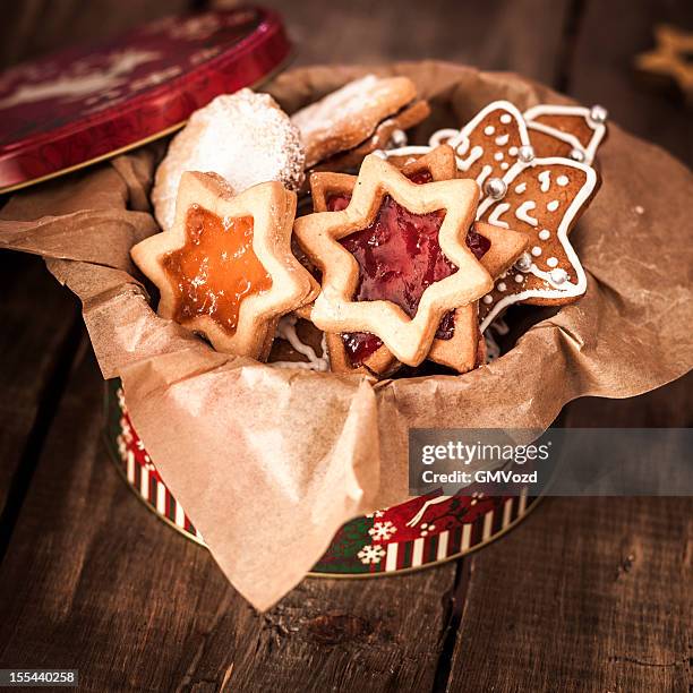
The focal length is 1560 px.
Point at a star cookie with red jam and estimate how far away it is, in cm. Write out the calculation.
Position in the image: (455, 322)
Edges: (421, 156), (428, 358)
Size in pixels = √((428 − 421)² + (358 − 156)²) = 202 px
Physical size ≈ 7.5 cm
Distance = focal length × physical size ÷ size in pixels = 1560 × 7.5 ÷ 202 = 57.9 cm
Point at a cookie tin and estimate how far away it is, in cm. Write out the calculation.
Position in the image: (357, 537)
Edges: (112, 459), (503, 533)
Size in pixels = √((503 − 112)² + (533 − 459)²) = 398 px
Physical size ≈ 15.4 cm
Distance = focal length × physical size ÷ size in pixels = 1560 × 15.4 ÷ 398 = 60.4 cm
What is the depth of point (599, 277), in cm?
61.7
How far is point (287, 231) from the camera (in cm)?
58.0
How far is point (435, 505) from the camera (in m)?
0.584
